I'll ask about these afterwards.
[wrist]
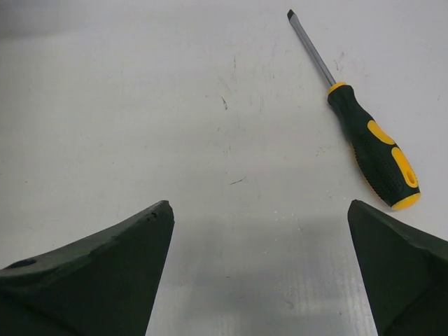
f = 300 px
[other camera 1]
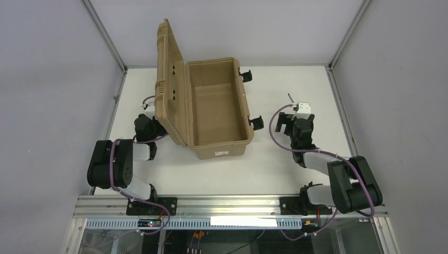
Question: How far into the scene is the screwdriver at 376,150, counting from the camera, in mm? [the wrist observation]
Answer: I'd estimate 198mm.

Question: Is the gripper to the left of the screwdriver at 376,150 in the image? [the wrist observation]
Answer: yes

